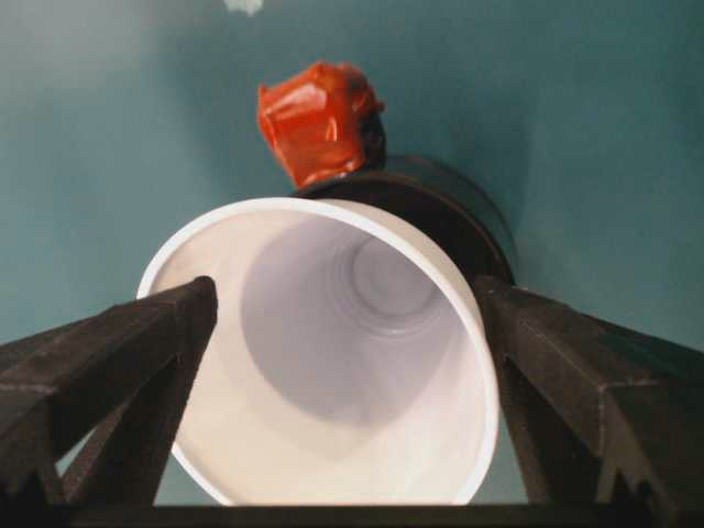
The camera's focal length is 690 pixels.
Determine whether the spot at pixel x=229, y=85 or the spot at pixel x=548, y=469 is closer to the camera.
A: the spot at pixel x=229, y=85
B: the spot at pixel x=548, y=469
B
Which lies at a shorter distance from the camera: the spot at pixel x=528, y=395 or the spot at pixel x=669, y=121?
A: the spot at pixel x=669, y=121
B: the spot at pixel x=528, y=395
B
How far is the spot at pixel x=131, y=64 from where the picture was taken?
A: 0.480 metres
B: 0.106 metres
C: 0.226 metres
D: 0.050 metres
C
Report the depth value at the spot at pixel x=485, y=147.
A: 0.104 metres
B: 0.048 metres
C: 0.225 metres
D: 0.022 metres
C
